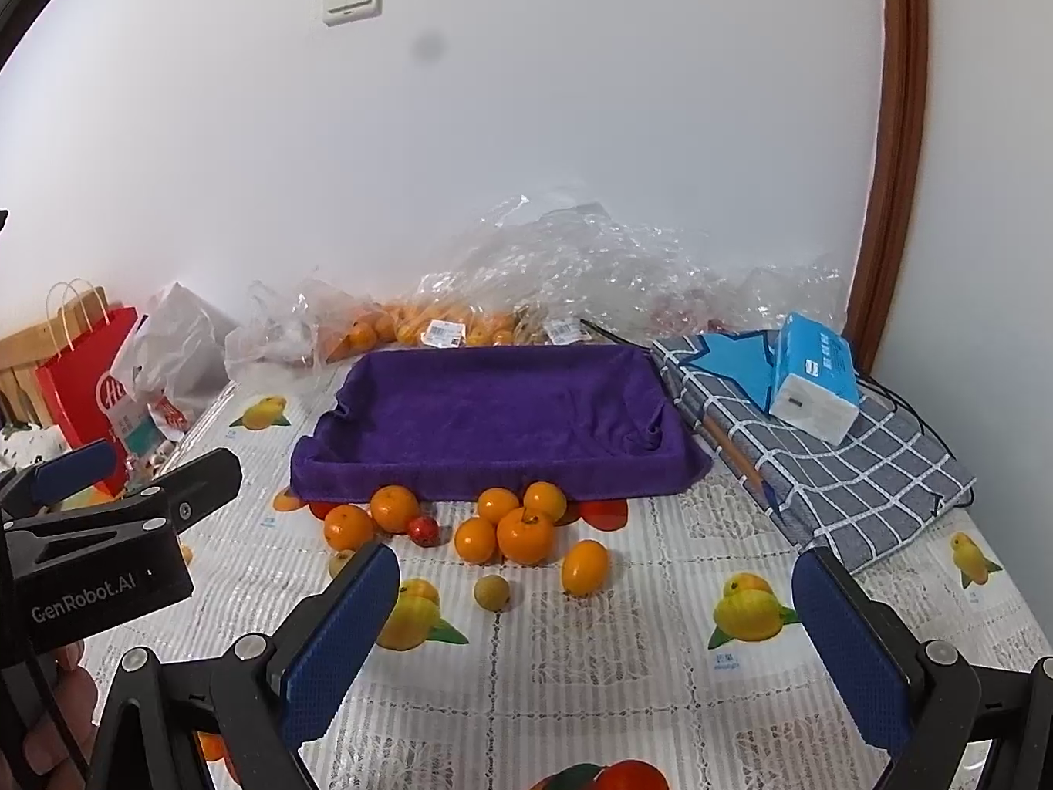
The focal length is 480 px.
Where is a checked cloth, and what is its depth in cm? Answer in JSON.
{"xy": [833, 474], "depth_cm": 40.7}
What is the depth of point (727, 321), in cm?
63.8
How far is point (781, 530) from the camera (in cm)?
37.0
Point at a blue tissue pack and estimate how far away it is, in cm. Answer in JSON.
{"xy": [815, 373], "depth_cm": 44.0}
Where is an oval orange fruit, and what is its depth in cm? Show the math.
Pixel: (585, 568)
Endpoints: (560, 568), (610, 568)
Span in the image = 610 - 560 = 50 px
True span ~ 3.5 cm
Depth = focal length * true span / span in the image = 480 * 3.5 / 50 = 33.6 cm
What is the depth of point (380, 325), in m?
0.612
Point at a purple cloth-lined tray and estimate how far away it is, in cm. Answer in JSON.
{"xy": [494, 420], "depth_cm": 47.9}
